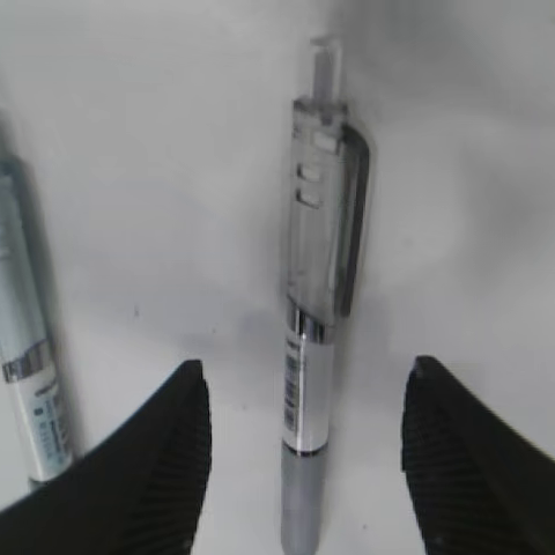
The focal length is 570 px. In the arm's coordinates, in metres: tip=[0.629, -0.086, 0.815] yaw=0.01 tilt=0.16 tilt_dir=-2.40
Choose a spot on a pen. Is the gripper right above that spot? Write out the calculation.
Pen: pixel (317, 348)
Where the gripper would land: (307, 343)
Error right in the picture ≈ 0.002 m
Error up in the picture ≈ -0.001 m
Picture right, in the arm's axes = (cos(yaw), sin(yaw)) = (cos(0.01), sin(0.01)) = (1.000, 0.010)
Picture up, in the arm's axes = (-sin(yaw), cos(yaw)) = (-0.010, 1.000)
Move = error right × picture right + error up × picture up = 0.002 × (1.000, 0.010) + (-0.001) × (-0.010, 1.000) = (0.002, -0.001) m
Target = tip + move = (0.629, -0.086) + (0.002, -0.001) = (0.631, -0.087) m
Length of the move = √(0.002² + (-0.001)²) = 0.002 m
Lined up (within 0.02 m)? 0.002 < 0.02, so yes
